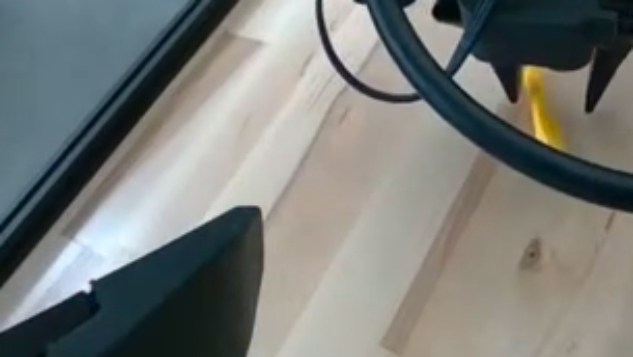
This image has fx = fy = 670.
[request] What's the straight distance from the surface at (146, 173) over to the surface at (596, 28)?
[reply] 30.2 centimeters
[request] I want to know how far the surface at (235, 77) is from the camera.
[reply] 45.5 centimeters
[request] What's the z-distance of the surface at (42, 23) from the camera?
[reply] 221.5 centimeters
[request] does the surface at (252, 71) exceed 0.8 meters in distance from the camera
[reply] no
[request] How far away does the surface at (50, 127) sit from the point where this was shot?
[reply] 190.3 centimeters
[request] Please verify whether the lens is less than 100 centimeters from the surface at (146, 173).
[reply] yes
